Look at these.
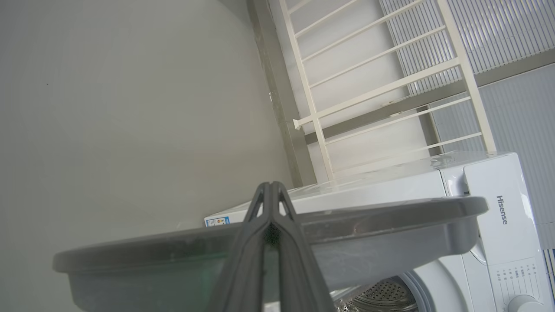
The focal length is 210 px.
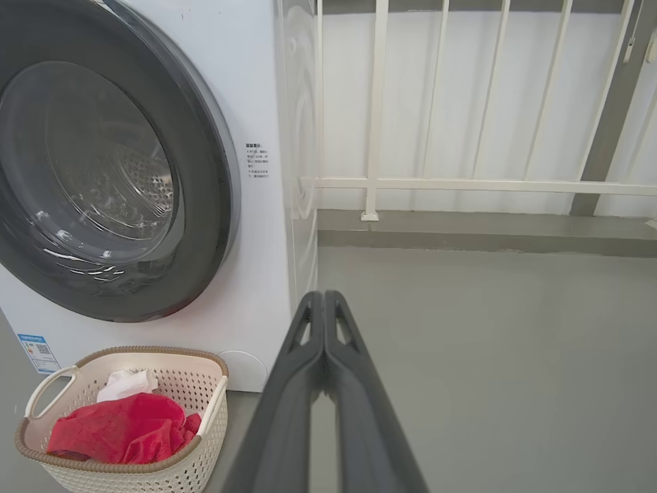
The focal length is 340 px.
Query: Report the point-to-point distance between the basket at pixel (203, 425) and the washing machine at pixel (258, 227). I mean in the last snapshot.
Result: The distance is about 293mm.
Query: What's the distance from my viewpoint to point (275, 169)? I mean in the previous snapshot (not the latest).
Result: It's 1375mm away.
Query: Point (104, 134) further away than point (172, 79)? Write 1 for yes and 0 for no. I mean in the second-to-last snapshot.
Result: 0
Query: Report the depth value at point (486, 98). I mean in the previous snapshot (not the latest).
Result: That's 1132mm.
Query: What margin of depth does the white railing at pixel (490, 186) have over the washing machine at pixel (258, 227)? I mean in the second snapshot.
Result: 871mm more distance.
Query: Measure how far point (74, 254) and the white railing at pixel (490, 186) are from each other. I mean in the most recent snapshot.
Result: About 1371mm, straight-line.
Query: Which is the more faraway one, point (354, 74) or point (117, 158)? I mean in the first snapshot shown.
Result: Point (354, 74) is farther.
